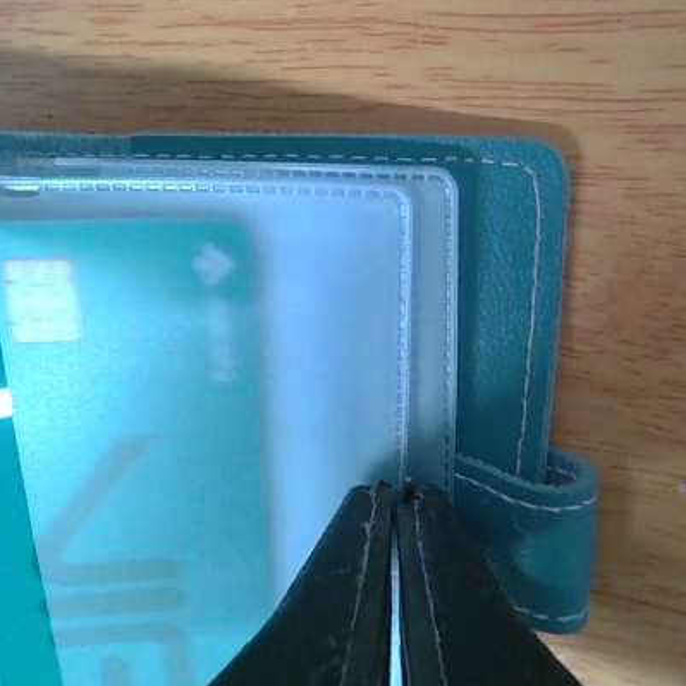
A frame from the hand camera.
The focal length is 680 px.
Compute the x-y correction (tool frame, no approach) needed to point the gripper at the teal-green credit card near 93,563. Go 4 cm left and 0 cm down.
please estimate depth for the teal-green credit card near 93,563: About 9 cm from the camera.
